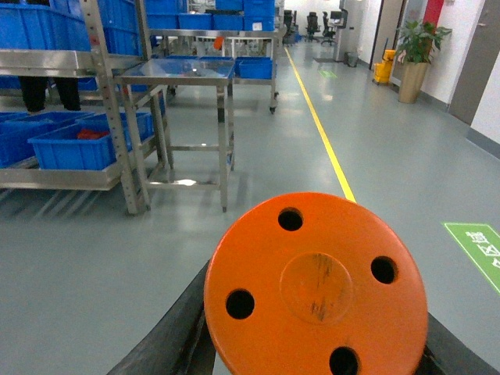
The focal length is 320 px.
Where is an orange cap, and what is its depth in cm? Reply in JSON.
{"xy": [316, 284], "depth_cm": 6.5}
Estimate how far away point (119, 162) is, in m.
1.66
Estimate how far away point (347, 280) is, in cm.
6.6
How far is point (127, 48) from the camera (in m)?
1.86
